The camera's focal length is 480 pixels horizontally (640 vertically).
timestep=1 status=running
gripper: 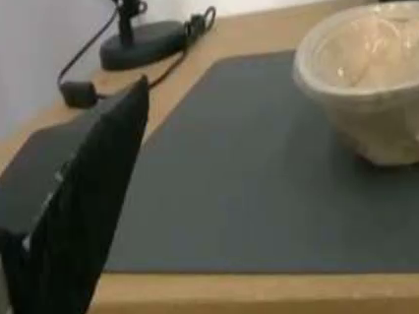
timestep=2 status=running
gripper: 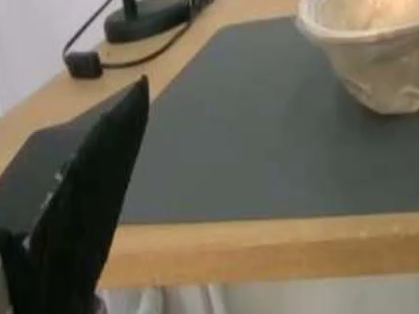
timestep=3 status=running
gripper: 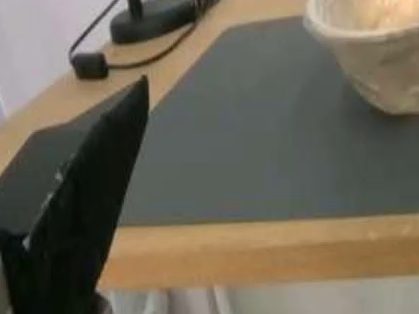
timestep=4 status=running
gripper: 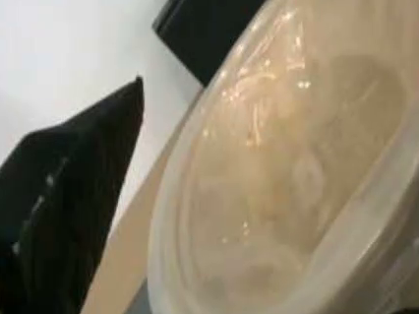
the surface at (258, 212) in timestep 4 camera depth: 8.7 inches.
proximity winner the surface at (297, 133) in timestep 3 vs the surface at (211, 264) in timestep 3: The surface at (211, 264) in timestep 3.
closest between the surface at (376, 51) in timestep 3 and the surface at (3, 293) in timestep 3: The surface at (3, 293) in timestep 3.
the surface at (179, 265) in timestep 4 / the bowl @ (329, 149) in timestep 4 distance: 3.1 inches.
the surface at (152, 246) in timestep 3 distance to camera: 13.3 inches.
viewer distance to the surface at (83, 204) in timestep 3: 3.9 inches.
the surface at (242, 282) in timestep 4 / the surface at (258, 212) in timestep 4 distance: 2.3 inches.
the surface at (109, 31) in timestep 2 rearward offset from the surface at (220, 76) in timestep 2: 10.4 inches.
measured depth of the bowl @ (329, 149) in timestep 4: 8.5 inches.
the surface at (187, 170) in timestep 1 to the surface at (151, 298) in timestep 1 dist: 5.2 inches.
